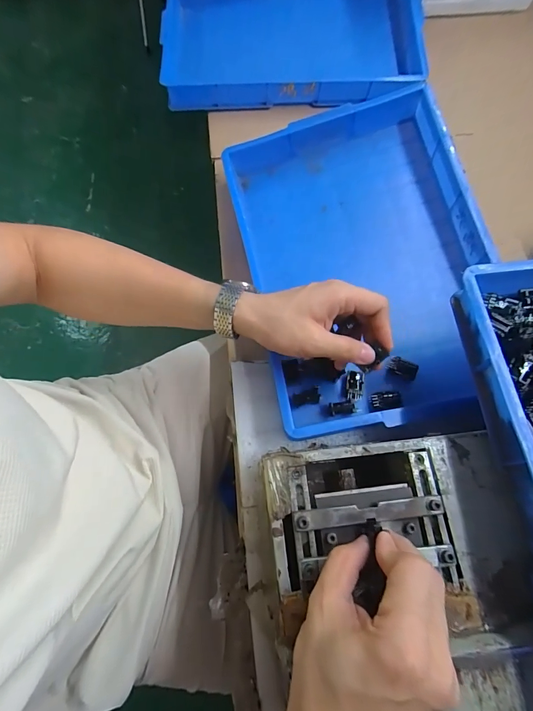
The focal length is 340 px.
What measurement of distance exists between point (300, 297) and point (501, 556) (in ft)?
0.859

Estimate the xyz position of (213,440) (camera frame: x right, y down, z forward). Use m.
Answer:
(-0.071, 0.113, 0.456)

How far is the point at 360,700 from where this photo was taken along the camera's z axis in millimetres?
178

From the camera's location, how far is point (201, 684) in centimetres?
42.3

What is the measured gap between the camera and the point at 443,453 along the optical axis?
29.2 centimetres

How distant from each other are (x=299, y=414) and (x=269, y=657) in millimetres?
226

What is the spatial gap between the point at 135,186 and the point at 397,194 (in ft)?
5.333

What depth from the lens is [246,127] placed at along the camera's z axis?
61.6cm

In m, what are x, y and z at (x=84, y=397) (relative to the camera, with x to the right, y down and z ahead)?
(-0.214, 0.050, 0.400)

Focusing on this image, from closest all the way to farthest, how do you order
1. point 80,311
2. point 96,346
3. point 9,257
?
point 9,257 → point 80,311 → point 96,346

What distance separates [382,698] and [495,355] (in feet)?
0.766

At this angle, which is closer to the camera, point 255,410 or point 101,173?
point 255,410

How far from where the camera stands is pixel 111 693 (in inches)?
13.27

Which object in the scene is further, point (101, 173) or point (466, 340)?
point (101, 173)

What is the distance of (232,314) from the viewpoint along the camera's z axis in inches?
12.43

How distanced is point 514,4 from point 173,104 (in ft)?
1.958

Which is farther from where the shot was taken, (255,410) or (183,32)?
(183,32)

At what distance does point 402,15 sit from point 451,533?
72.8cm

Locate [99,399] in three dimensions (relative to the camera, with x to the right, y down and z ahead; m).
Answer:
(-0.199, 0.053, 0.406)

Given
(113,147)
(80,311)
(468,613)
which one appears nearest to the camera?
(468,613)

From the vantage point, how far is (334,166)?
1.589ft

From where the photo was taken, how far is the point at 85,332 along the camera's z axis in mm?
1265

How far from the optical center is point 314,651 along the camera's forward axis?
7.99 inches
